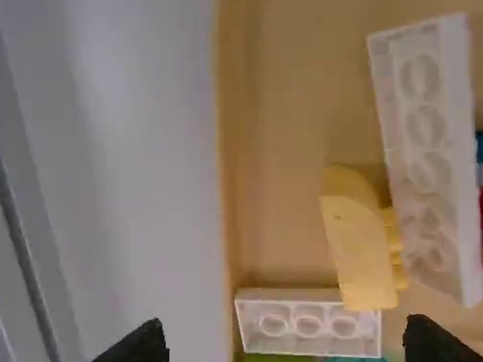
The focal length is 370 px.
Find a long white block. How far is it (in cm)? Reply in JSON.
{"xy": [430, 159], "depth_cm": 12.8}
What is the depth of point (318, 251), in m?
0.167
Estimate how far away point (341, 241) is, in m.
0.132
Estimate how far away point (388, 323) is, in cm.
17.7
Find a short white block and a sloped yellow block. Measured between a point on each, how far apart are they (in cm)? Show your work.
Short white block: pixel (306, 322), depth ≈ 17.0 cm
Sloped yellow block: pixel (359, 256), depth ≈ 13.3 cm
Gap across the image ≈ 3.9 cm
Depth gap = 17.0 - 13.3 = 3.7 cm
Total distance = sqrt(gap across the image^2 + depth gap^2) = sqrt(3.9^2 + 3.7^2) = 5.4 cm
